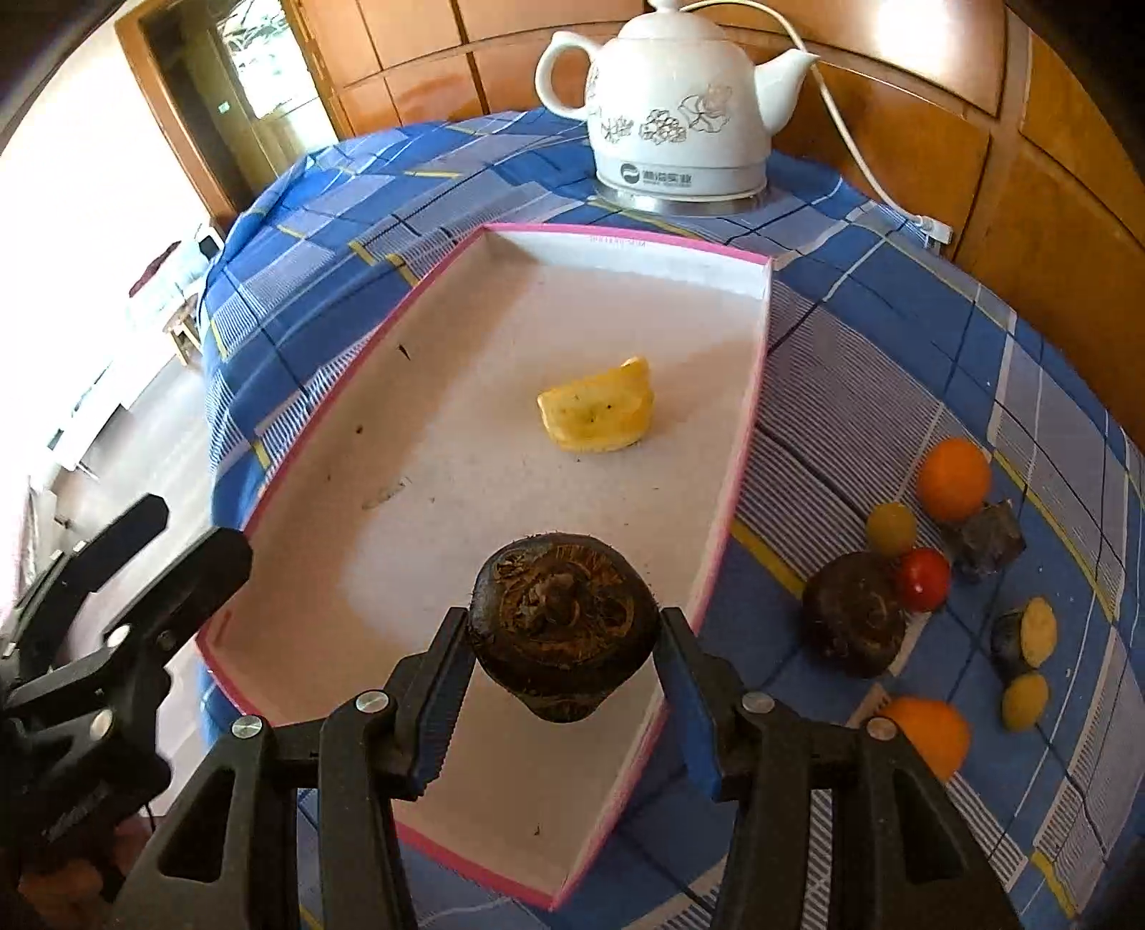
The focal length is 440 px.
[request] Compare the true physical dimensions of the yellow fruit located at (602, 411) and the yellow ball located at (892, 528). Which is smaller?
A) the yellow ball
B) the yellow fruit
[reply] A
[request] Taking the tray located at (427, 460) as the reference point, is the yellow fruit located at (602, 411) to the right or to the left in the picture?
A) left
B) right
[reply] B
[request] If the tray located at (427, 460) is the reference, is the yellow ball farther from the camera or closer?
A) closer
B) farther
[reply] A
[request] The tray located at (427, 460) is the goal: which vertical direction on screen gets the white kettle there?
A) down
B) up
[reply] A
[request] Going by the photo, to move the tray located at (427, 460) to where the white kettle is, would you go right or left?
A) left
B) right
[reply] B
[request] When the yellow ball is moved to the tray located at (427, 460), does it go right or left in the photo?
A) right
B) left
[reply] B
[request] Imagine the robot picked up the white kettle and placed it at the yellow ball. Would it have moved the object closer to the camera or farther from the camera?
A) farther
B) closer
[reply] B
